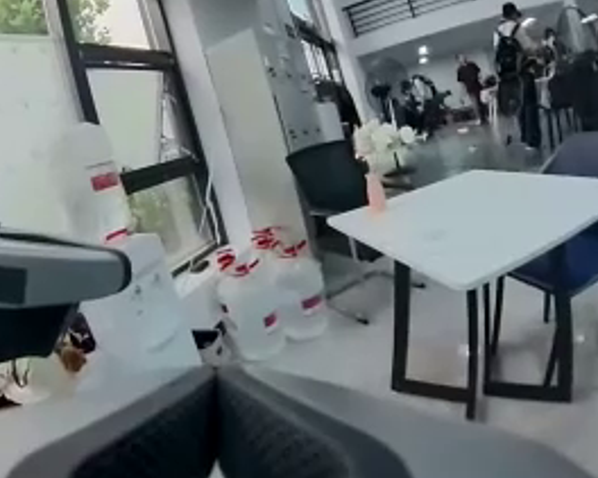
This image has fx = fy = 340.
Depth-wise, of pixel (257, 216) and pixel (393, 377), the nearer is pixel (393, 377).
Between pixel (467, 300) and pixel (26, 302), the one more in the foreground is pixel (26, 302).
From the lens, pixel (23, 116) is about 1.28 m away.
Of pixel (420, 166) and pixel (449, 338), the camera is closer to pixel (449, 338).
